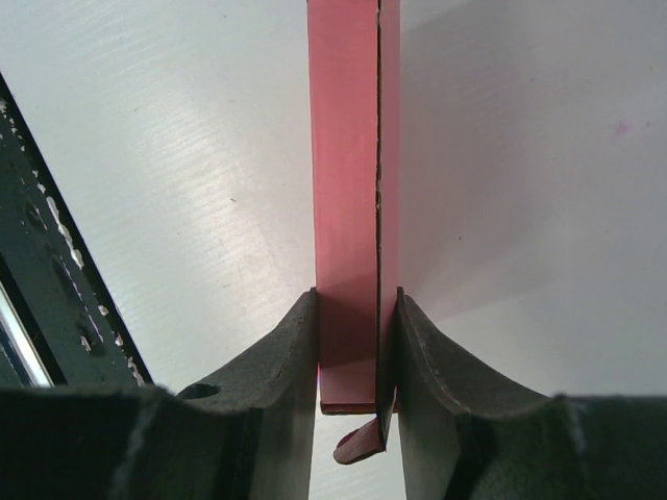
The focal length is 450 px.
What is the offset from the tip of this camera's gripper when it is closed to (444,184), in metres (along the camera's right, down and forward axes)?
(0.043, -0.047, 0.056)

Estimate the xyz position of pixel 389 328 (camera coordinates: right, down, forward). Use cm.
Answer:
(1.7, 2.4, 13.8)

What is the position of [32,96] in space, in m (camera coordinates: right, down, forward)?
(-0.149, -0.077, 0.232)

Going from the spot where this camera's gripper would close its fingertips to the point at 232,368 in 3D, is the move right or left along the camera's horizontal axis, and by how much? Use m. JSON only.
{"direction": "left", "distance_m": 0.027}

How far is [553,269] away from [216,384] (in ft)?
0.576

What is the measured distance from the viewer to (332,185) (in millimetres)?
133

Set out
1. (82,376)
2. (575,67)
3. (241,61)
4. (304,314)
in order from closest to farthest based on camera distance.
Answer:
1. (304,314)
2. (575,67)
3. (241,61)
4. (82,376)

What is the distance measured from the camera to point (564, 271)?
20.1 cm

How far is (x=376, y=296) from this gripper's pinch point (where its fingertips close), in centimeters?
1.7

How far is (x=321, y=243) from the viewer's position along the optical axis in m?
0.136

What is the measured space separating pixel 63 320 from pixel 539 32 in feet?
0.894

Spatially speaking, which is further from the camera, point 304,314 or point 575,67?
point 575,67

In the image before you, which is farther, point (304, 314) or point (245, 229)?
point (245, 229)

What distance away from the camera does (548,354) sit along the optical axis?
207mm

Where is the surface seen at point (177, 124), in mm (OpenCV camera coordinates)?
(-75, -61, 222)

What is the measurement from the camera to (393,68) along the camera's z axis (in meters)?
0.128

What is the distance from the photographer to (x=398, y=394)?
0.122 meters

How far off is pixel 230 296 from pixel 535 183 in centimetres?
15.6

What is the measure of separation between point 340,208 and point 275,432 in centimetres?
8.1

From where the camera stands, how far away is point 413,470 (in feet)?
0.296

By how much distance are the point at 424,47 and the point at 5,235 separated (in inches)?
9.11

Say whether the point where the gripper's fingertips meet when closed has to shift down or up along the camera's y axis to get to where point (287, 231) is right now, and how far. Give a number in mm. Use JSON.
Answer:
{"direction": "up", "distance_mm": 26}

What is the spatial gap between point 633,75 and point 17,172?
29.8cm

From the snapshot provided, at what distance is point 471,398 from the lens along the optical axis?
0.222ft

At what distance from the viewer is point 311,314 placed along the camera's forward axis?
122 mm

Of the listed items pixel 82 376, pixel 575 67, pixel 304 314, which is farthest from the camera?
pixel 82 376

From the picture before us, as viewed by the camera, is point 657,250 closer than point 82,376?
Yes
